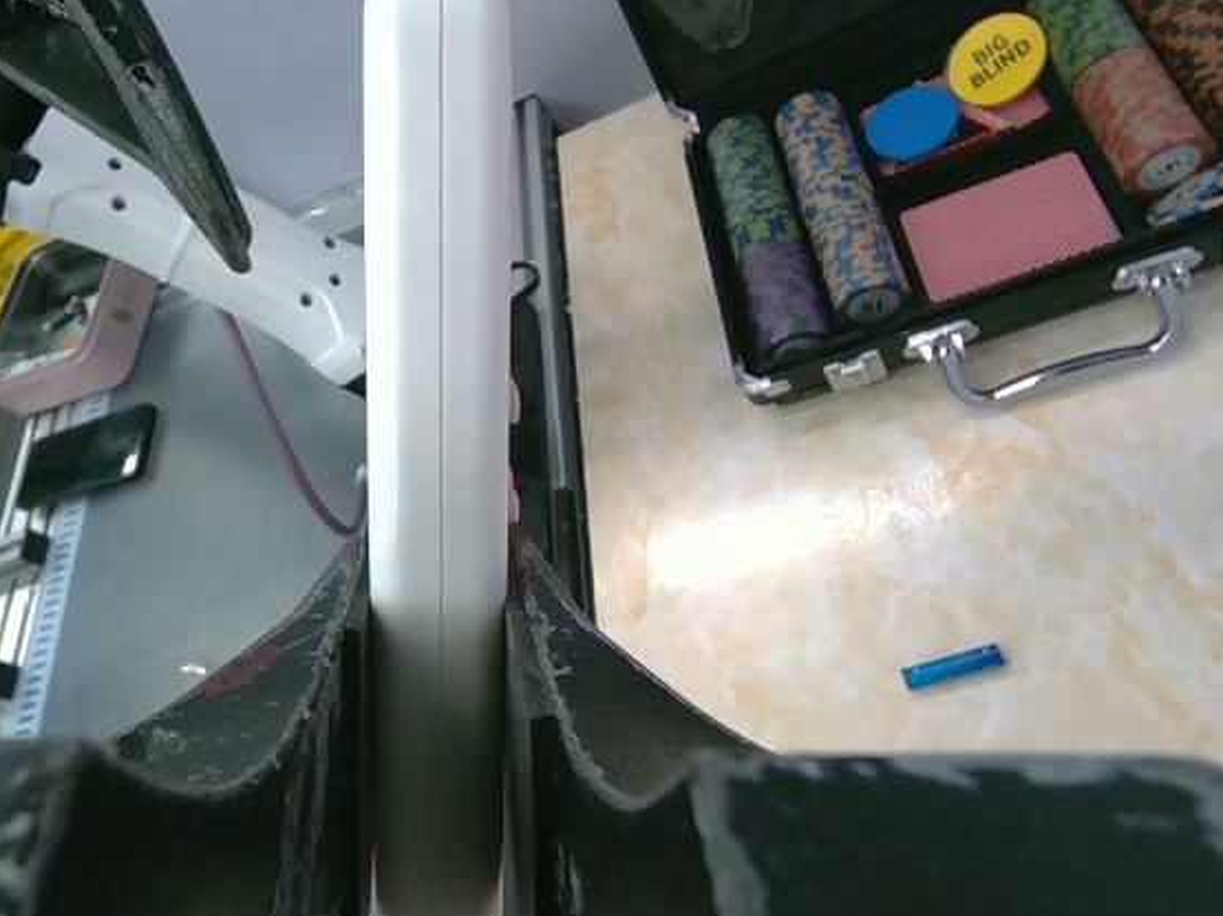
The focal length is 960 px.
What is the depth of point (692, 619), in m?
0.515
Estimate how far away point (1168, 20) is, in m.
0.480
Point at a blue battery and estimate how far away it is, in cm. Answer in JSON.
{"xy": [981, 661], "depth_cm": 42.7}
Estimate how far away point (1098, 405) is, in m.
0.454
